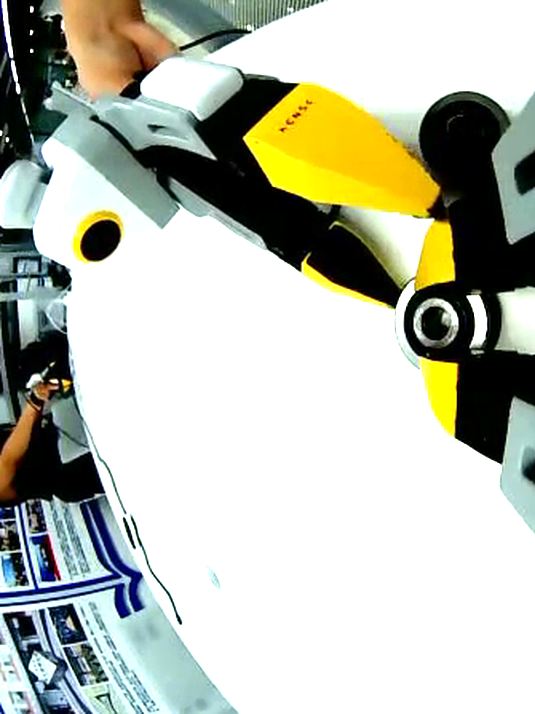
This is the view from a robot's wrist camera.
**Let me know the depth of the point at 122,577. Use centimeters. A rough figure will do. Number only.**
172

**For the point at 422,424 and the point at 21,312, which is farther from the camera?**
point at 21,312

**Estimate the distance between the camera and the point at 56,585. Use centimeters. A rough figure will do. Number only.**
145

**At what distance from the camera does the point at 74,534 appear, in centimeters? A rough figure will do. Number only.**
186

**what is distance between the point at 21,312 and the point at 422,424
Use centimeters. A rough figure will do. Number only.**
332

